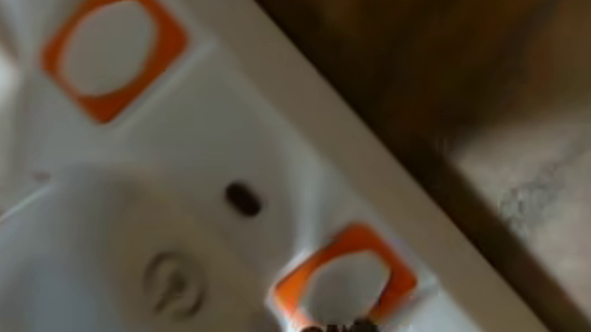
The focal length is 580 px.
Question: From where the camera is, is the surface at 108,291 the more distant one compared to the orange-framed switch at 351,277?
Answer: nope

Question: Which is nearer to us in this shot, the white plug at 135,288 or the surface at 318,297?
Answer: the white plug at 135,288

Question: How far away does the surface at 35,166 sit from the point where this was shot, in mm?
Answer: 108 mm

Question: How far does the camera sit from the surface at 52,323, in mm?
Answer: 74 mm

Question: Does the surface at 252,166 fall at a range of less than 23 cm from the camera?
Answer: yep

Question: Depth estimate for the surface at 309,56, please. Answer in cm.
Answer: 10 cm

